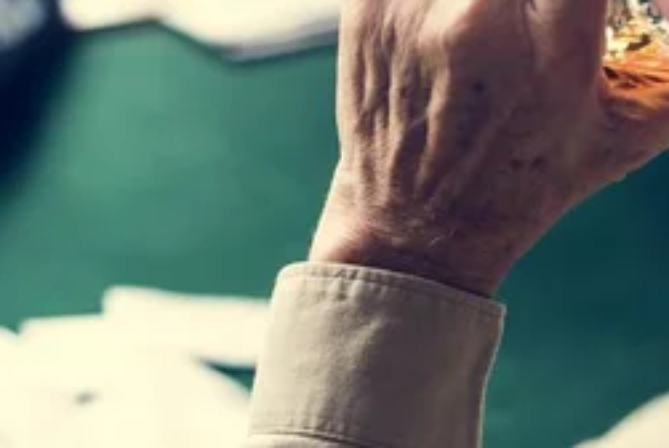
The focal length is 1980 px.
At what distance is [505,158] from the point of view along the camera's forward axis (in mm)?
1030

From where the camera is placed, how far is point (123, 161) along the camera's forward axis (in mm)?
1941

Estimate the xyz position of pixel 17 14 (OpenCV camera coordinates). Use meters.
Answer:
(-0.34, -0.23, 2.16)

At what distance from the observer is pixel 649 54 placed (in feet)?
3.52

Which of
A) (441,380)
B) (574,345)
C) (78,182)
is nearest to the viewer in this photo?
(441,380)

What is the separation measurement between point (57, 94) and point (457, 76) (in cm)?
116

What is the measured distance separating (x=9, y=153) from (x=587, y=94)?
104cm

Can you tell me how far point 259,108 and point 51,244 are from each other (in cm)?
38

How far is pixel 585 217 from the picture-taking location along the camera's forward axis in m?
1.78

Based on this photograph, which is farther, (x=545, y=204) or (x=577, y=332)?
(x=577, y=332)

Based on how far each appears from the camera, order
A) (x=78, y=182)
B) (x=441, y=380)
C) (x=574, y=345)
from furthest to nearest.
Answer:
(x=78, y=182), (x=574, y=345), (x=441, y=380)

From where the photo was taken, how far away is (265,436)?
0.96 m

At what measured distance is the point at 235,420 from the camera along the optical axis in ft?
4.73

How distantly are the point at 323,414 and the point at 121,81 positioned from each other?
4.05ft

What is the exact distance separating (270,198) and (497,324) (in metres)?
0.84

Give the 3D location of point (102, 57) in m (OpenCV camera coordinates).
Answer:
(-0.26, -0.18, 2.22)

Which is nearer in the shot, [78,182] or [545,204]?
[545,204]

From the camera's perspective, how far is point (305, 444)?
37.4 inches

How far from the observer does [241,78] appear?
2149 mm

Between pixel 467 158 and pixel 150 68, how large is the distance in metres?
1.19

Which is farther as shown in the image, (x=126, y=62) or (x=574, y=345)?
(x=126, y=62)

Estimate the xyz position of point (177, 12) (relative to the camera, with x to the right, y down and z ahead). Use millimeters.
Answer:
(-182, -245, 2310)

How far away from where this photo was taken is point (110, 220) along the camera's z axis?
180 cm
